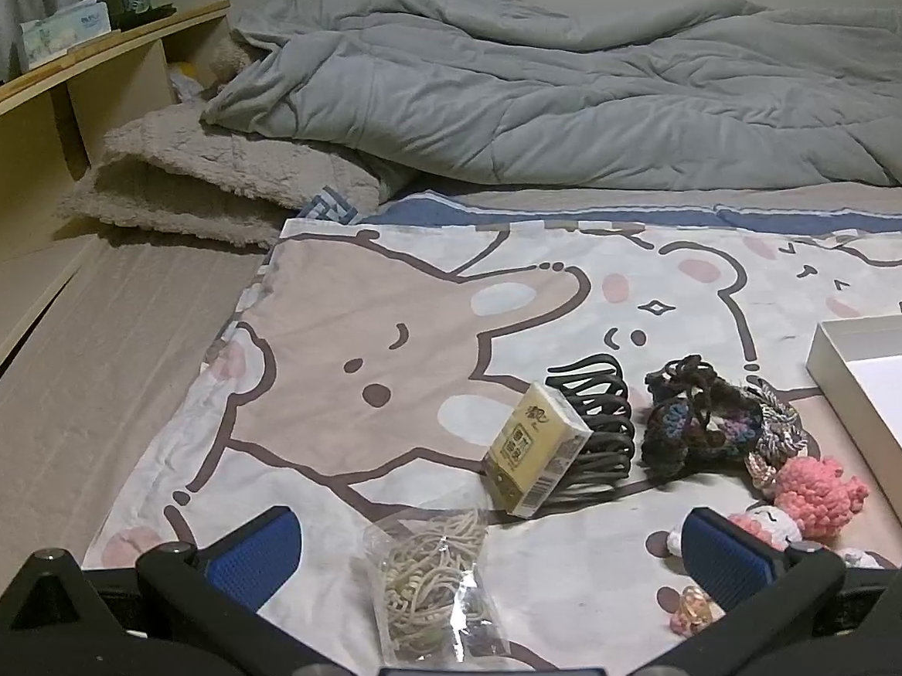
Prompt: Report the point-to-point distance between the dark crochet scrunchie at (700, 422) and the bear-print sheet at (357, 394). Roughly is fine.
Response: approx. 28 cm

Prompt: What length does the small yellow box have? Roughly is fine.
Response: approx. 8 cm

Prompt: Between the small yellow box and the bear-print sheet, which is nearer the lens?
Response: the small yellow box

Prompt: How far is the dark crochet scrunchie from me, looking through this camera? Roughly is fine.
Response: approx. 39 cm

